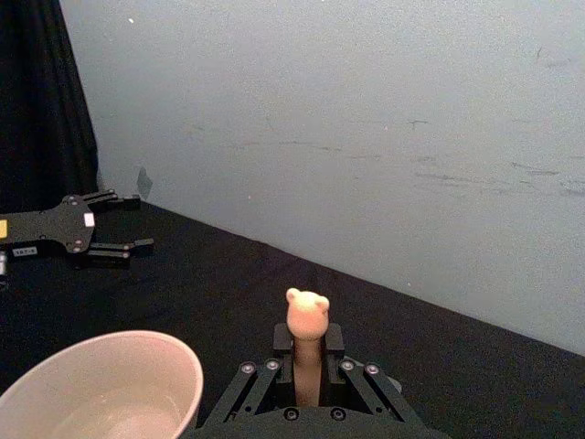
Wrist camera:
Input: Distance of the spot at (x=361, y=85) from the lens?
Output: 43.4 centimeters
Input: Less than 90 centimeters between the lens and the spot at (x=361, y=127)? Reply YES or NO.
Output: YES
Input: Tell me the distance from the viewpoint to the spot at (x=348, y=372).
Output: 12.9 centimeters
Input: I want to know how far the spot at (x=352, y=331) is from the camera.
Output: 40.2 centimeters
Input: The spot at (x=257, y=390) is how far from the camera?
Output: 12.0 centimeters
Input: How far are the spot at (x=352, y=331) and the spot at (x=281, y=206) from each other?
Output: 24.2 centimeters
